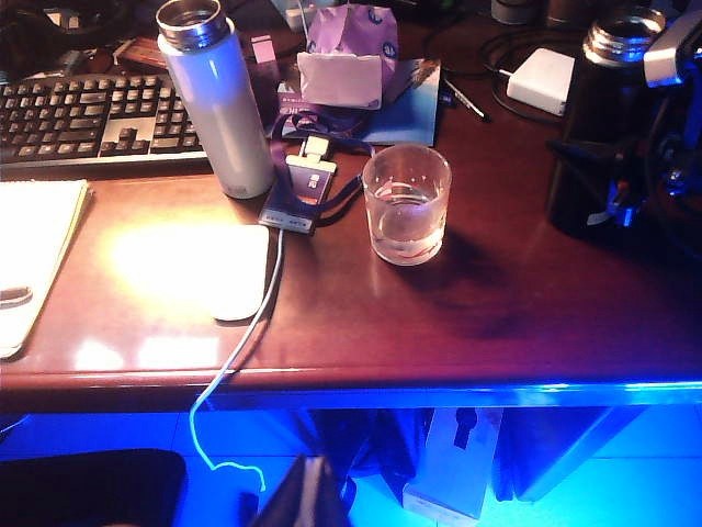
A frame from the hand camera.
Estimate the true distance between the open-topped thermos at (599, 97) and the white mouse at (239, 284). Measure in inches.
13.7 inches.
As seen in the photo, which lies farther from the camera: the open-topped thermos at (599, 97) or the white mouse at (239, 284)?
The white mouse.
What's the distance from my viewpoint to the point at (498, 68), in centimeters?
65.8 centimeters.
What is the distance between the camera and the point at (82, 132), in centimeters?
60.6 centimeters.
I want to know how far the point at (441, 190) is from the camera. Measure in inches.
17.7 inches.
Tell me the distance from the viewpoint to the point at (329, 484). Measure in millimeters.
86 millimeters.
